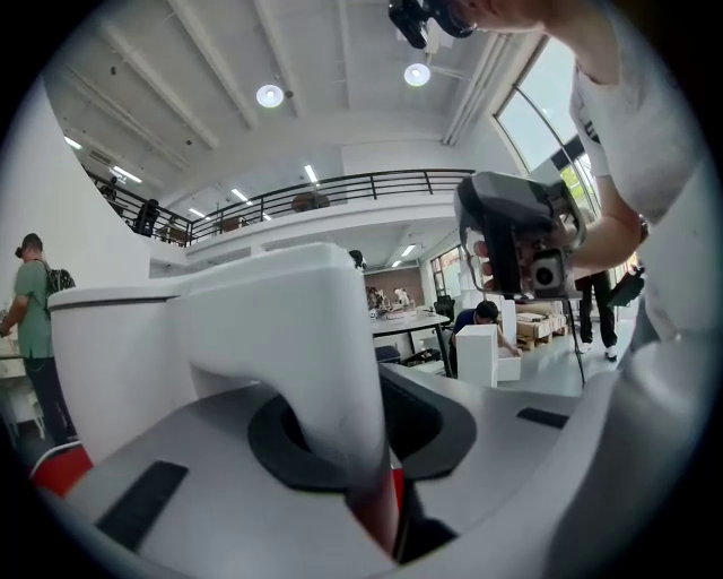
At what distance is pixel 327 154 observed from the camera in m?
4.070

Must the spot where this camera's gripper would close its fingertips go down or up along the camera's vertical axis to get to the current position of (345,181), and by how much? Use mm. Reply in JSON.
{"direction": "up", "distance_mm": 2441}

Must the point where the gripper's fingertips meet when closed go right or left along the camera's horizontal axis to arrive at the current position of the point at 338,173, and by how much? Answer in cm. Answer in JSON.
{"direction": "left", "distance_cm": 75.8}

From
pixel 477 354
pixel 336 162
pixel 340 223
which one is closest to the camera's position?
pixel 477 354

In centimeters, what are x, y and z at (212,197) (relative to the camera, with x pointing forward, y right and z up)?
(454.1, -531.3, 324.0)

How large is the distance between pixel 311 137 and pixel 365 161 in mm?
1697

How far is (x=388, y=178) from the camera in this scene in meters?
3.391

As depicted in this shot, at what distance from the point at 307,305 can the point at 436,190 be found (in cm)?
426.7

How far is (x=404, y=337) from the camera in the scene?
2320 mm

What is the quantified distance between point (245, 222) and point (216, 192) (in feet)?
10.461

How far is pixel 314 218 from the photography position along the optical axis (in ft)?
9.884

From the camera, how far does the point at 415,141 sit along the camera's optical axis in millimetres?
3541

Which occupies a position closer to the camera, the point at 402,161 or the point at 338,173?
the point at 402,161

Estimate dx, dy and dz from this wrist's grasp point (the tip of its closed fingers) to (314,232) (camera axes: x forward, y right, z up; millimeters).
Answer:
(2937, -876, 1085)

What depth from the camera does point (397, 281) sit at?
26.362 feet

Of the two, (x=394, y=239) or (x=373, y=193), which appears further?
(x=394, y=239)

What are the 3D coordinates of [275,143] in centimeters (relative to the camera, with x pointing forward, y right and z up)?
(348.7, -231.7, 390.0)

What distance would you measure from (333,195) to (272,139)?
8.606ft

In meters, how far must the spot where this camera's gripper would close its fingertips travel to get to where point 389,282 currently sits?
8.040

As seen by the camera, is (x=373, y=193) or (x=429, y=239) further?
(x=429, y=239)

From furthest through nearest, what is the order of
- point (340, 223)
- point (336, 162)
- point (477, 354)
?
1. point (336, 162)
2. point (340, 223)
3. point (477, 354)

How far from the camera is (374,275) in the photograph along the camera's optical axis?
8.049 metres

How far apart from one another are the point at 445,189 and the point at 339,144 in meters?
2.877

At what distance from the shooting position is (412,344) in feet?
7.489

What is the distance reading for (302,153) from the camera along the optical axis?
383.4 cm

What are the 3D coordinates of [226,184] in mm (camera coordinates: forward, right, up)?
(4263, -4452, 3400)

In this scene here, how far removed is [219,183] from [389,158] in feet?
17.497
